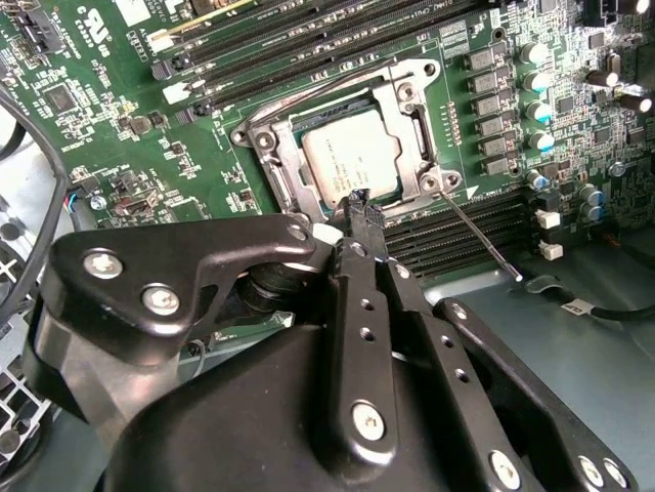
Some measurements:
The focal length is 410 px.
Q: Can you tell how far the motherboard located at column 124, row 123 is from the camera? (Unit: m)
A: about 0.195 metres
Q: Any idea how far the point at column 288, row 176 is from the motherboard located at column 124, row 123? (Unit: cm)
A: about 8.3 centimetres
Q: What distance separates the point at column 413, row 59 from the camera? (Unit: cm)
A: about 18.0 centimetres
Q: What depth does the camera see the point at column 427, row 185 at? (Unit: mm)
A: about 205 millimetres
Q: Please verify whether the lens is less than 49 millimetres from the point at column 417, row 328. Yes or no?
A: no
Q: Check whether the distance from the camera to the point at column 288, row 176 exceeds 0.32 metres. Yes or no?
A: no
